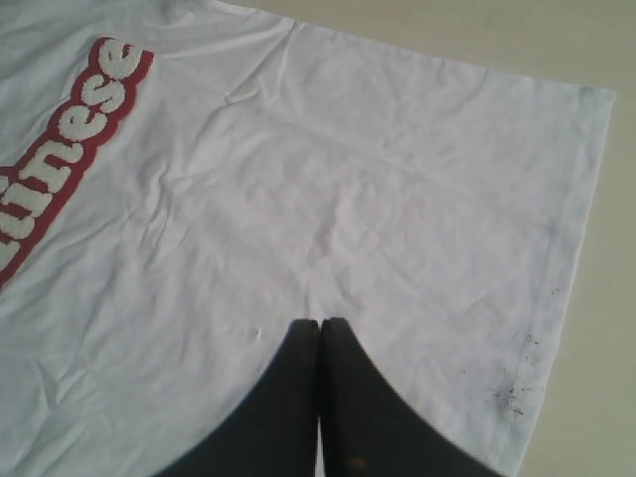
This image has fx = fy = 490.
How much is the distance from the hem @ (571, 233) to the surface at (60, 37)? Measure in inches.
20 in
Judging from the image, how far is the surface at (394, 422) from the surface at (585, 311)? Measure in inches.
13 in
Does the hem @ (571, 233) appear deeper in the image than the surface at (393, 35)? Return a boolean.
false
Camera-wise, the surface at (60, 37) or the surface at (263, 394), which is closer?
the surface at (263, 394)
